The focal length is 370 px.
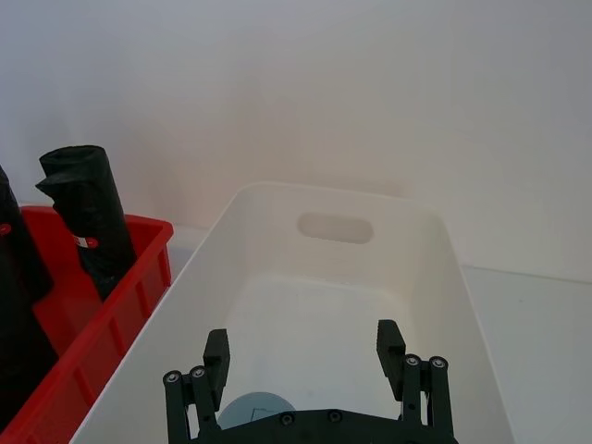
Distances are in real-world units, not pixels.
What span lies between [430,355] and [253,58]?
32.2 centimetres

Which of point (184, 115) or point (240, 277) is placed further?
point (184, 115)

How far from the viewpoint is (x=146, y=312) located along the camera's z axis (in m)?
0.352

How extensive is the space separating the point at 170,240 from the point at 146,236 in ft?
0.330

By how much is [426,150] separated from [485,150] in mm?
58

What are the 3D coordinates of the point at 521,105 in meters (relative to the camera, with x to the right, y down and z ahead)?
(0.217, -0.112, 0.347)

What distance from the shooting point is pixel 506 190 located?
0.394m

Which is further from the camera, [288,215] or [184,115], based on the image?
[184,115]

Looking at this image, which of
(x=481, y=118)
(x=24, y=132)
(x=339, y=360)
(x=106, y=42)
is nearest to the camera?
(x=339, y=360)

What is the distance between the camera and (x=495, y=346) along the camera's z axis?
35.4cm

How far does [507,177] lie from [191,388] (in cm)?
38.1

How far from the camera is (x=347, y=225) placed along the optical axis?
0.377 meters

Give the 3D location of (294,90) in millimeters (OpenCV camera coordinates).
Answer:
(0, -138, 379)

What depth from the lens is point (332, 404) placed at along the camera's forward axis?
0.956ft

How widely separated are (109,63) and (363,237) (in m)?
0.336

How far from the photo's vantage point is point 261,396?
0.209m

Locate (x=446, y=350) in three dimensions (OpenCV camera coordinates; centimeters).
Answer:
(10.8, 9.1, 25.9)

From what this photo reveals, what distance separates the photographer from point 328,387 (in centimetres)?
30.3

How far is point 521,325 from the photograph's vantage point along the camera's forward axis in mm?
376

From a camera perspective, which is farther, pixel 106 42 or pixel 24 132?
pixel 24 132

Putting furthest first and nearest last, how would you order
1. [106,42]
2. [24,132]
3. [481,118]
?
1. [24,132]
2. [106,42]
3. [481,118]

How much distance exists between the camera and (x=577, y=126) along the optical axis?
0.346 m

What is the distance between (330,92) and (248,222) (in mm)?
158
